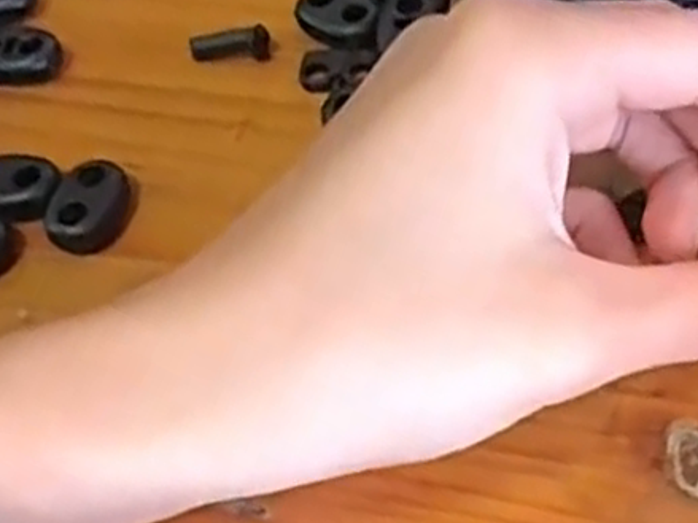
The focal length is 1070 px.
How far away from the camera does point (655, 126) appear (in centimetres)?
20.1

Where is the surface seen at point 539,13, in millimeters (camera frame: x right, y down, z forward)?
(28, -36, 158)

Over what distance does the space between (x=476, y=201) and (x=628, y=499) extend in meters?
0.064

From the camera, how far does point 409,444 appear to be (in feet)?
0.510

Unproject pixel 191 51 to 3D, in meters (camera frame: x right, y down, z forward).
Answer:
(-0.036, -0.049, 0.261)

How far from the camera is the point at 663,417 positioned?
187 mm

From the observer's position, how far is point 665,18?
0.541 feet

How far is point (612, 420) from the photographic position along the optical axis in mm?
189

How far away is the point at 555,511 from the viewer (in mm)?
180

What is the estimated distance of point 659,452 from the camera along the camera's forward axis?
18.3 centimetres

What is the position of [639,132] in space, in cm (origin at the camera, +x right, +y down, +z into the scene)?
(5.6, -2.5, 20.3)

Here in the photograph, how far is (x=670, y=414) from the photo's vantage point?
187 millimetres

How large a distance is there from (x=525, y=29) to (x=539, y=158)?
0.019 m

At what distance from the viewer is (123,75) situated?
0.260m
